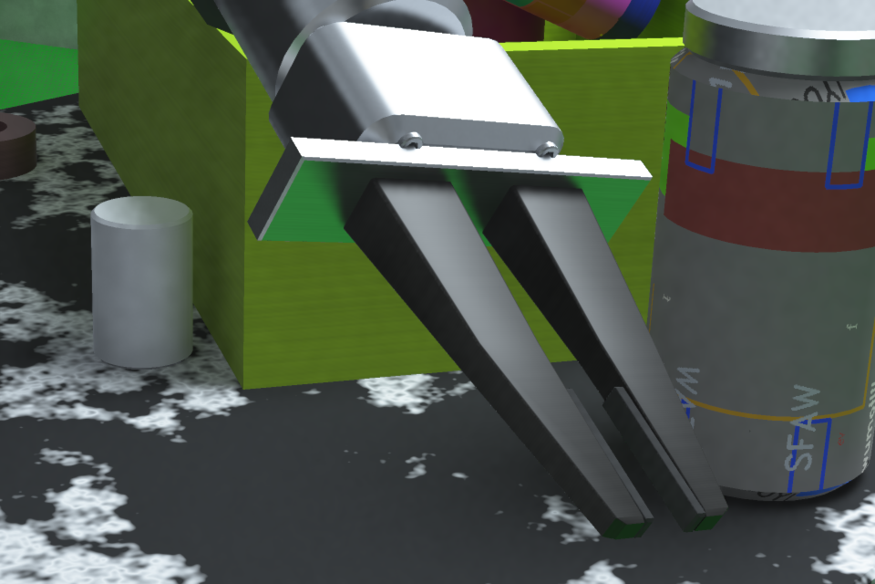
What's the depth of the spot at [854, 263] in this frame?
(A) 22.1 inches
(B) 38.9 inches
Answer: A
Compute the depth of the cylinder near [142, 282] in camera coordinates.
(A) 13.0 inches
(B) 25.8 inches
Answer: B
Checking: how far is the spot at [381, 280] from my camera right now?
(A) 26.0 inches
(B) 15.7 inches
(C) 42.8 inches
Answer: A
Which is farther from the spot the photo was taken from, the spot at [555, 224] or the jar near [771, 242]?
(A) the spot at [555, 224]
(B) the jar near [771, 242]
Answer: B
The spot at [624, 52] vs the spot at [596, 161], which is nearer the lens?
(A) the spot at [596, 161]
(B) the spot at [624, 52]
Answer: A
